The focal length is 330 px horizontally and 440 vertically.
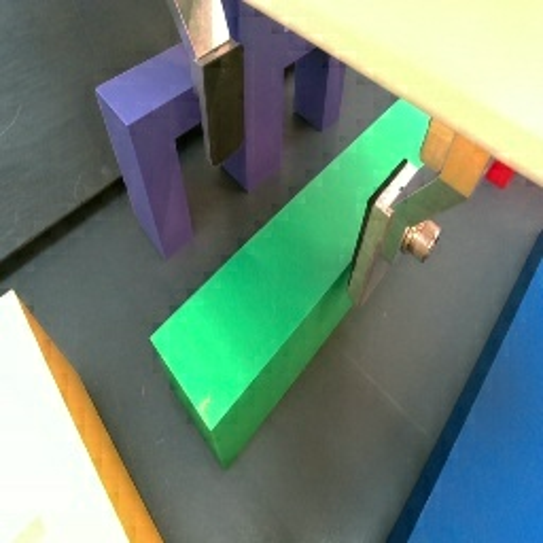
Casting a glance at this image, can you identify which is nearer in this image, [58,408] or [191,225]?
[58,408]

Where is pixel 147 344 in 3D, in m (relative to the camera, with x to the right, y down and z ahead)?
(-0.058, 0.026, 0.163)

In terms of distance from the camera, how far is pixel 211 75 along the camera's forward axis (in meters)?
0.16

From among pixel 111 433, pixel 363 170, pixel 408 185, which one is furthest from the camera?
pixel 363 170

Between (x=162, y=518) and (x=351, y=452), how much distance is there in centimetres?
7.8

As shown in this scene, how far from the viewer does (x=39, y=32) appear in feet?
0.61

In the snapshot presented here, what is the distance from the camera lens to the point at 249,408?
12.4 centimetres

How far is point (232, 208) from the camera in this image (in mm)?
207

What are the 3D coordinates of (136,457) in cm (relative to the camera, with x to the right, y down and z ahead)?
(-5.4, 5.8, 13.8)

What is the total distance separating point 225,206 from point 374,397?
12.0cm

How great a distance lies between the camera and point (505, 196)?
0.686 feet

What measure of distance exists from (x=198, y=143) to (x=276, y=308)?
0.15 m

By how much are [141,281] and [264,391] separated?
92 mm

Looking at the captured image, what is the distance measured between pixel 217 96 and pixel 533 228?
19.1 cm

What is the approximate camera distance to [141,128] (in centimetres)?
14.0

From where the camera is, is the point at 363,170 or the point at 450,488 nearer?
the point at 450,488

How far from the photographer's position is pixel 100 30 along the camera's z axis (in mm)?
204

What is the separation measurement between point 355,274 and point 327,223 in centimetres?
2.1

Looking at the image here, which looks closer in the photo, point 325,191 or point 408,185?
point 408,185

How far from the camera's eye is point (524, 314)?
124 millimetres

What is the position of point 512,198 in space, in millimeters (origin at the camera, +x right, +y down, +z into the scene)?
(156, -36, 208)

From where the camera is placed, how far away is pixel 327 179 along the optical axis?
0.536ft

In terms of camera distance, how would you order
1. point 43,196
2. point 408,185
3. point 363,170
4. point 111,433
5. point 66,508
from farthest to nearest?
point 43,196, point 363,170, point 111,433, point 408,185, point 66,508
